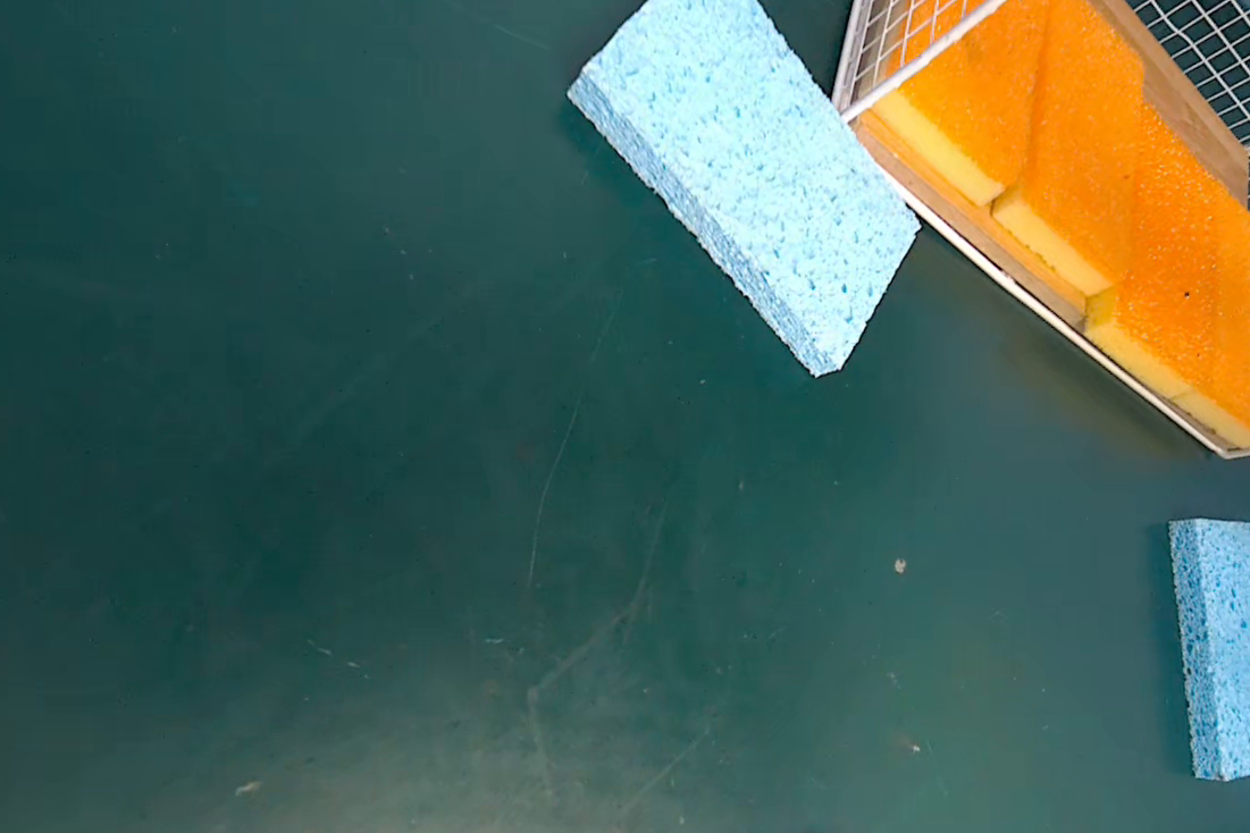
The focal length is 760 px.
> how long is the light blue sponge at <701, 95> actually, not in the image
4.5 in
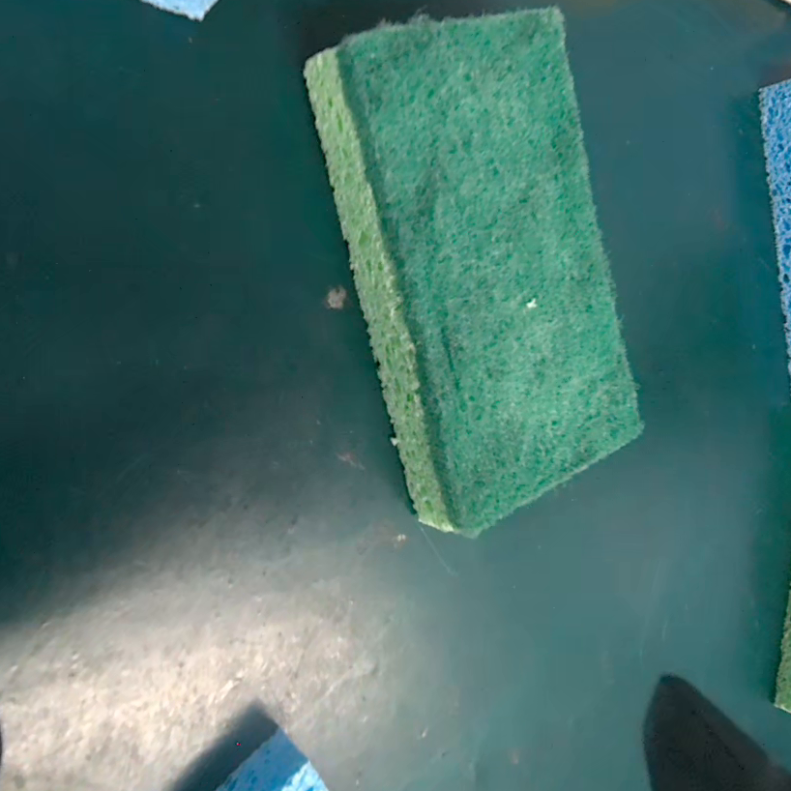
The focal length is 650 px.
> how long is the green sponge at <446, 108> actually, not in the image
4.4 in
